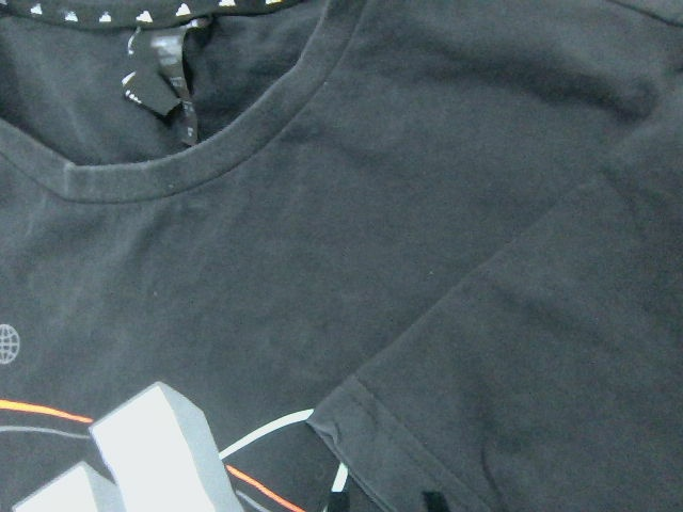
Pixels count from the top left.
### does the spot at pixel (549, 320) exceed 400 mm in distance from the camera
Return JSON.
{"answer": false}

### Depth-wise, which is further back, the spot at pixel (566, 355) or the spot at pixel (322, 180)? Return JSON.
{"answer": "spot at pixel (322, 180)"}

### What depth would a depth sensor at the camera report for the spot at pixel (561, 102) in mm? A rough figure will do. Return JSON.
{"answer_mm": 183}

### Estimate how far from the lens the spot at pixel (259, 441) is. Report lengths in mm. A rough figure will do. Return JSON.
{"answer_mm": 193}

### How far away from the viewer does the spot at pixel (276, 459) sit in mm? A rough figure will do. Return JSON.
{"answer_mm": 191}

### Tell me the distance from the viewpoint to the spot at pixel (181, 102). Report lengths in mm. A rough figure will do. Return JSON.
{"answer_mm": 209}

